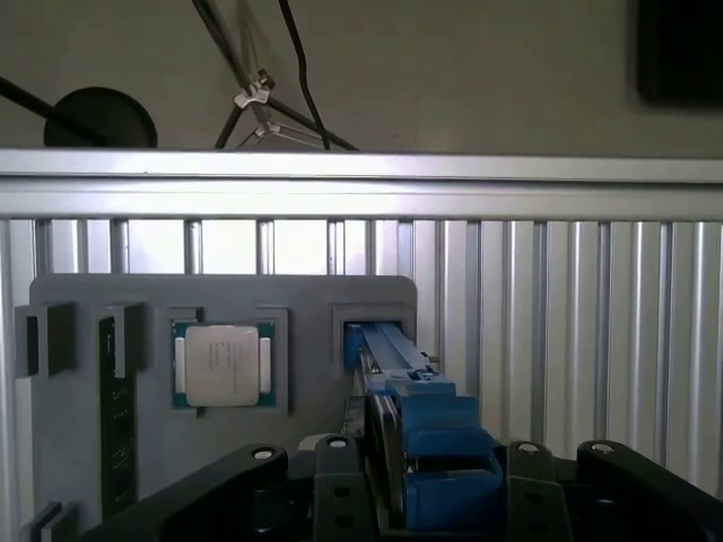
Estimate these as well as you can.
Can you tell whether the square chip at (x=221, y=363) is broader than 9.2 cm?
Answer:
No
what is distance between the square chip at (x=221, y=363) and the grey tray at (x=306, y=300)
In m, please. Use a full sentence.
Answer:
The straight-line distance between the square chip at (x=221, y=363) and the grey tray at (x=306, y=300) is 0.054 m.
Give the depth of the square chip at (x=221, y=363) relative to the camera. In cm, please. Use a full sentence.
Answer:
The square chip at (x=221, y=363) is at a depth of 22.8 cm.
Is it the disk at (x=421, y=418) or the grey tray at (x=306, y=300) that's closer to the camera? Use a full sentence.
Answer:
Of the two, the disk at (x=421, y=418) and the grey tray at (x=306, y=300), the one nearest the camera is the disk.
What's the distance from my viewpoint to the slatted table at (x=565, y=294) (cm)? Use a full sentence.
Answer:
From the lens, the slatted table at (x=565, y=294) is about 26.9 cm away.
